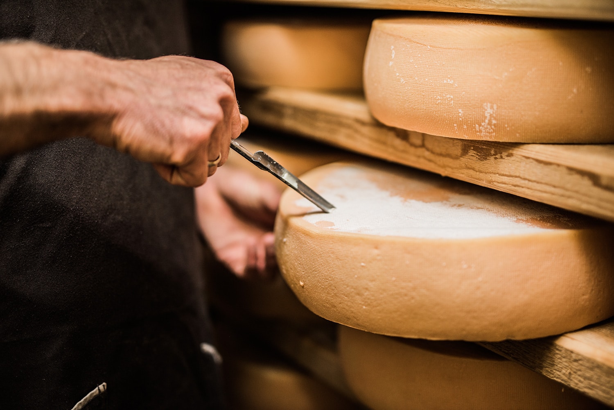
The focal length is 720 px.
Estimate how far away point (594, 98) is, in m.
0.61
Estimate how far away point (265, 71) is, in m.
0.95
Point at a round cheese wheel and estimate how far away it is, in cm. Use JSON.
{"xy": [296, 53], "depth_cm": 90.6}
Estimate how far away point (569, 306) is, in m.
0.61
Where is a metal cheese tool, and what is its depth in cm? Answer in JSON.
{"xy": [282, 175], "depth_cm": 69.7}
